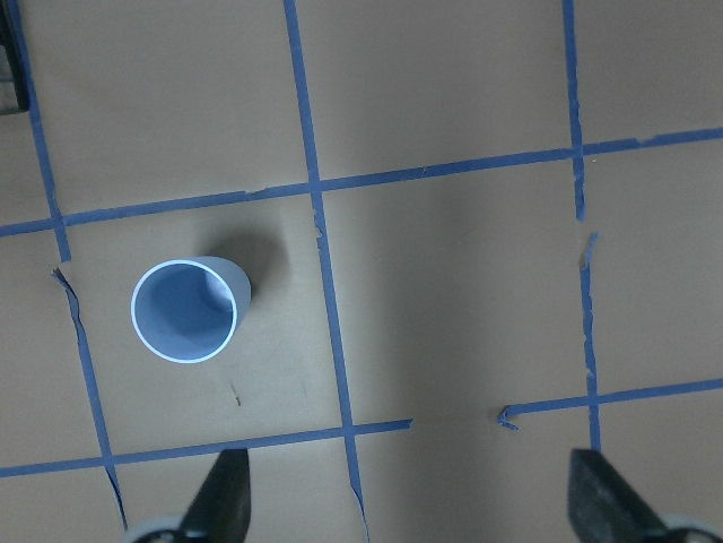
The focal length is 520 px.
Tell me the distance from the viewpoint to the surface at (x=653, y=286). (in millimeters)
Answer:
492 millimeters
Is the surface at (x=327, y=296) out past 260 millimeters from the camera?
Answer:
yes
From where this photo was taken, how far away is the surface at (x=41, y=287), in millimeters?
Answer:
491 millimeters
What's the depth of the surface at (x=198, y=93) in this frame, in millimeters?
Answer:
464 millimeters
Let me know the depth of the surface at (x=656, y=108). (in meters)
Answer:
0.467 meters
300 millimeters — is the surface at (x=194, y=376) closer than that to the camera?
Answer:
no
